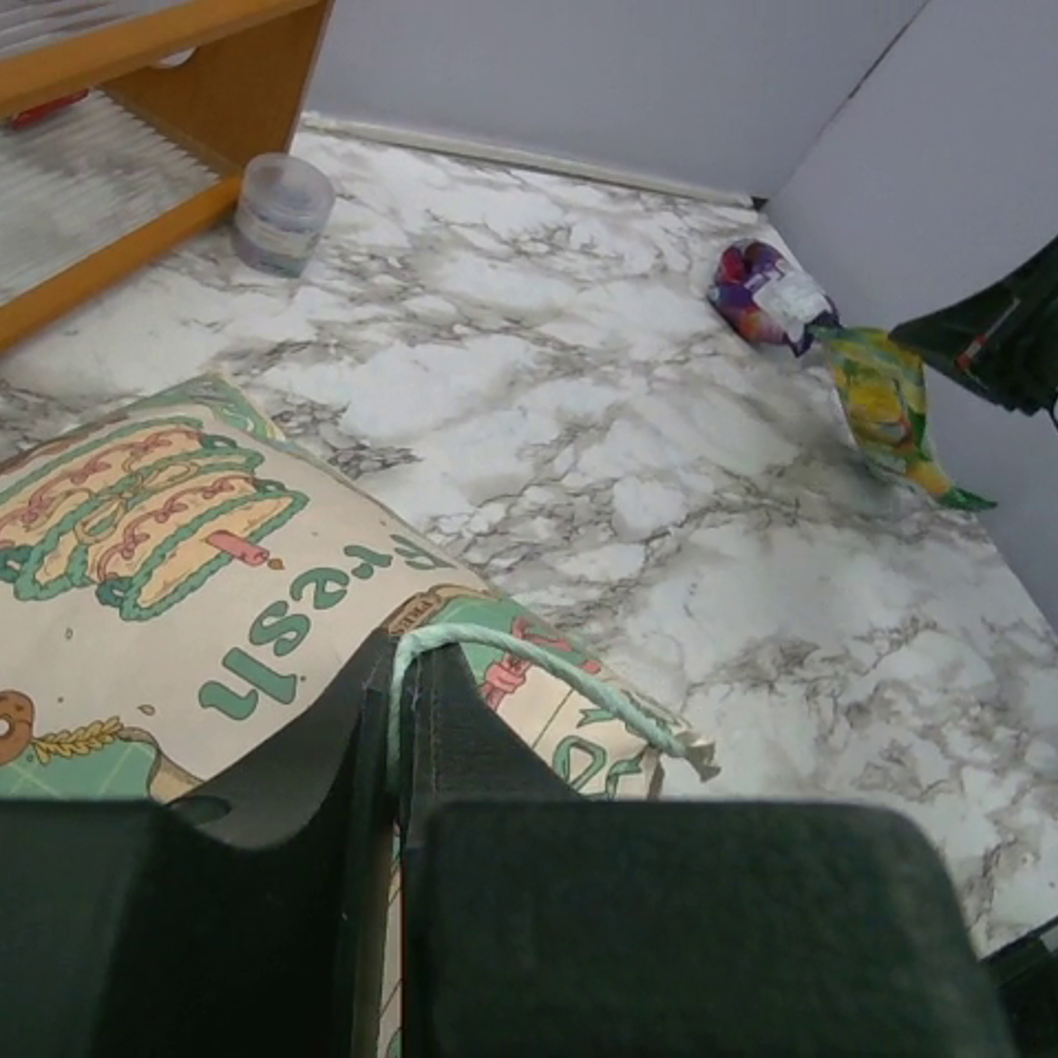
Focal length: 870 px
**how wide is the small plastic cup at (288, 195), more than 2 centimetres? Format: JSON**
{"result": true}

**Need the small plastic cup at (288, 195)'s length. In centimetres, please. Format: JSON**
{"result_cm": 7.5}

